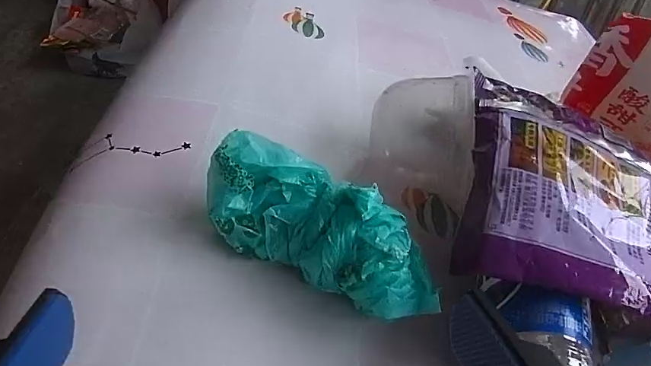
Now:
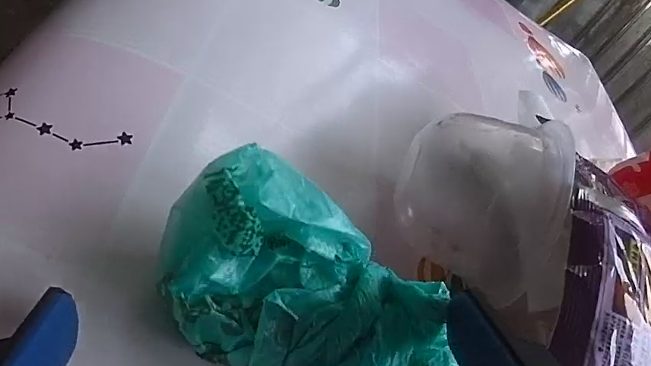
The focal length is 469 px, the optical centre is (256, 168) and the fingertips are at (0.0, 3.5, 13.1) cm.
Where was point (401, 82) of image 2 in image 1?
[380, 78]
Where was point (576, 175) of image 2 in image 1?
[481, 93]
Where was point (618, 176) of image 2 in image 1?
[570, 100]
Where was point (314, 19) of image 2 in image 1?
[305, 50]
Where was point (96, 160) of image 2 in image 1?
[171, 160]
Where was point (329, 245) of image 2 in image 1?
[295, 176]
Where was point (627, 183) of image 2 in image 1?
[579, 104]
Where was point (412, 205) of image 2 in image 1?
[387, 149]
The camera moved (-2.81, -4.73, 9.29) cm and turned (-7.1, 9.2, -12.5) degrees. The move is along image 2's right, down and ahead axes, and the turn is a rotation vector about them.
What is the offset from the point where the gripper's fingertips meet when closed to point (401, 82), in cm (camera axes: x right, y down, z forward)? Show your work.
Match in image 1: (380, 78)
Lens distortion: small
With the camera's turn undone = (380, 78) rotated by (7.1, -9.2, 12.5) degrees = (327, 41)
Shift in x = 327 - 401 = -74 px
Pixels from centre = 327 - 256 = 71 px
Depth = (focal length * move right - pixels from centre * move ahead) / shift = (469 * (-2.81) - 71 * 9.29) / (-74) = (-1317.89 - 659.59) / (-74) = -1977.48 / (-74) = 26.7 cm
Right of the camera ~ 8.7 cm
Down from the camera ~ -5.2 cm
Offset = (right, down, depth) - fingertips = (8.7, -5.2, 26.7) - (0.0, 3.5, 13.1) = (8.7, -8.7, 13.6) cm
Would the fingertips close on that exact spot? no
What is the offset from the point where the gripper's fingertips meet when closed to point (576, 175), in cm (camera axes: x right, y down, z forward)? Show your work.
Match in image 1: (481, 93)
Lens distortion: too large to triangulate
Depth ~ 14.0 cm
Right of the camera ~ 11.5 cm
Down from the camera ~ 0.2 cm
Offset = (right, down, depth) - fingertips = (11.5, 0.2, 14.0) - (0.0, 3.5, 13.1) = (11.5, -3.3, 0.9) cm
Would the fingertips close on that exact spot? no
